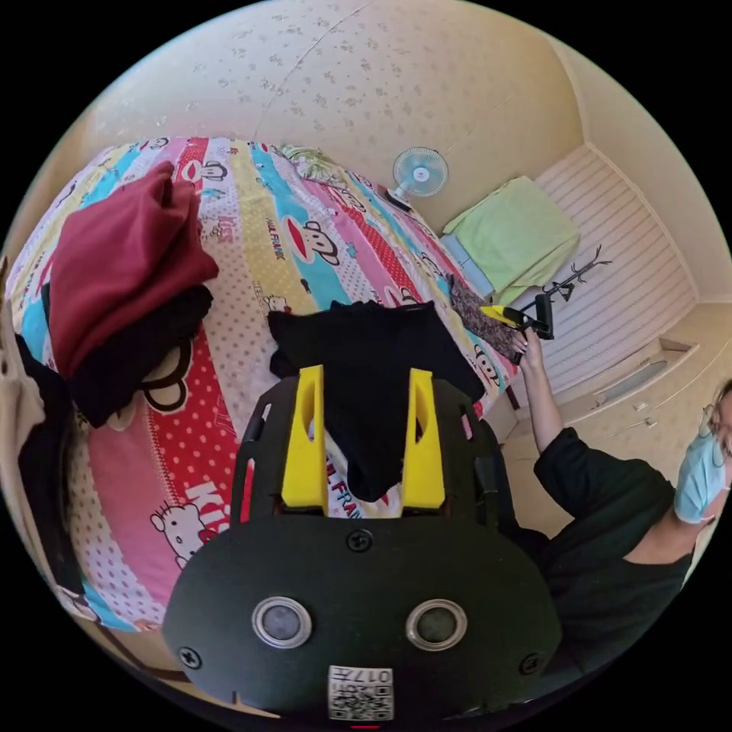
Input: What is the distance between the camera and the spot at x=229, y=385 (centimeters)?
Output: 24.3 cm
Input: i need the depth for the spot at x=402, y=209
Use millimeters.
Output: 1135 mm
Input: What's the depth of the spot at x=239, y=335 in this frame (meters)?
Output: 0.277 m
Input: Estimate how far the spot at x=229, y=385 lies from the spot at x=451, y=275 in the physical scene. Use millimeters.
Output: 1011 mm
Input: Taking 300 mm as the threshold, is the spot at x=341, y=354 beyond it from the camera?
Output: Yes
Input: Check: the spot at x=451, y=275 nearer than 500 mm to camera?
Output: No
